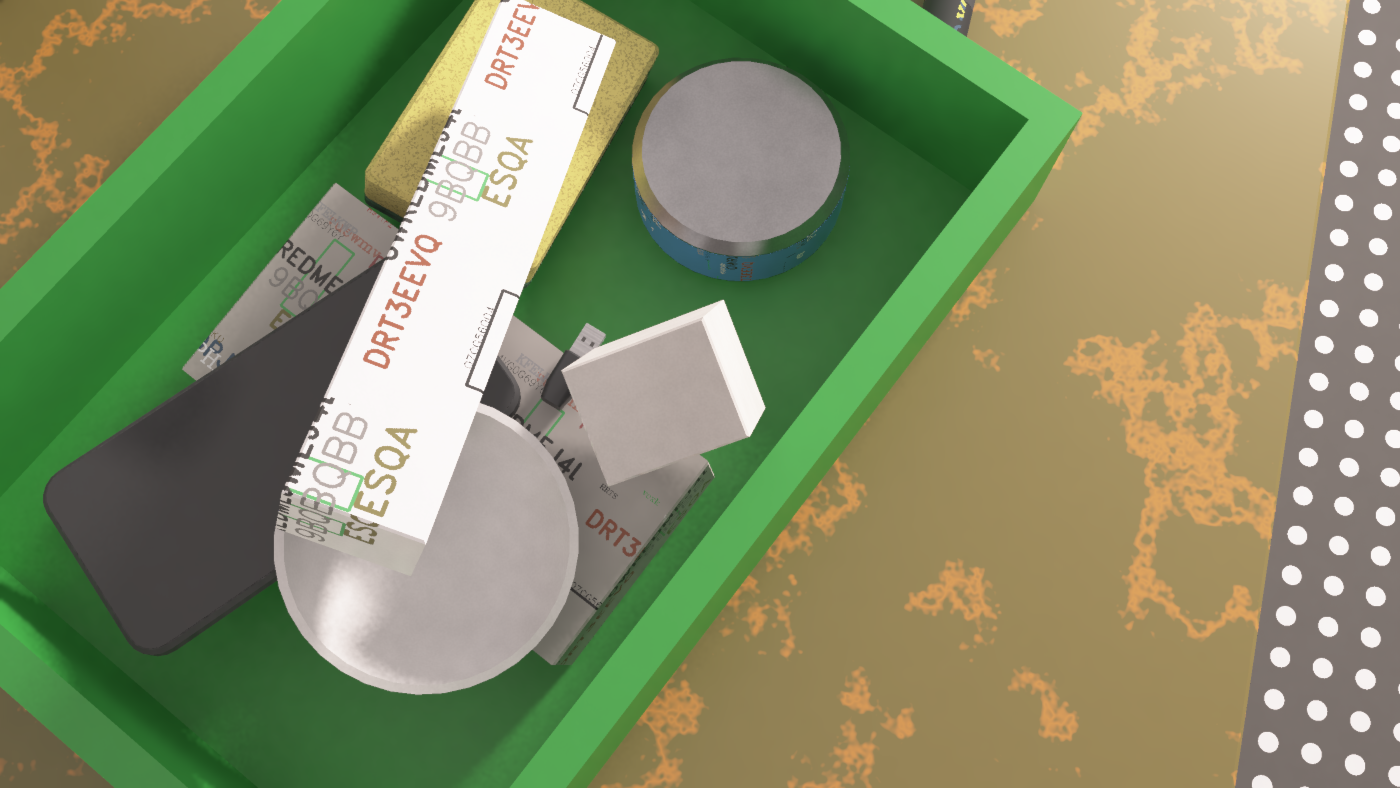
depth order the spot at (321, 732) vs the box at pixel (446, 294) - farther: The spot at (321, 732).
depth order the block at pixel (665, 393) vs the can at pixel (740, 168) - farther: The can.
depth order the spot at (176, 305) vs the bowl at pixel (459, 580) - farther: The spot at (176, 305).
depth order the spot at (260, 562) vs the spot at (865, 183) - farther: The spot at (865, 183).
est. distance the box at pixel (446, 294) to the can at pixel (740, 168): 6 in.
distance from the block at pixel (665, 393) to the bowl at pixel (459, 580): 4 in.
